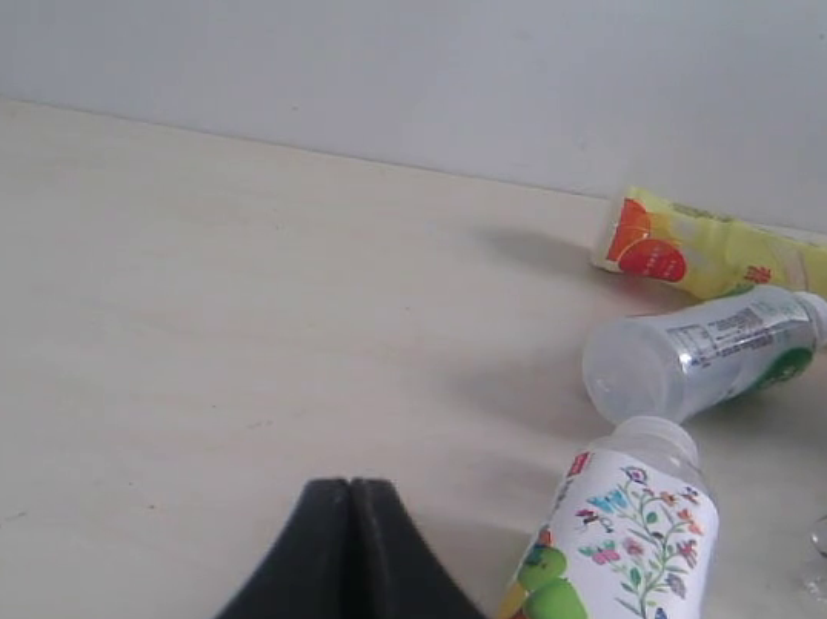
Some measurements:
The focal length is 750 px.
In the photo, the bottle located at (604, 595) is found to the right of the gripper.
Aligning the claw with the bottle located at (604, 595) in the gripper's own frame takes 83mm to the right and 96mm down.
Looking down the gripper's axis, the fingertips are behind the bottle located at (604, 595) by 103mm.
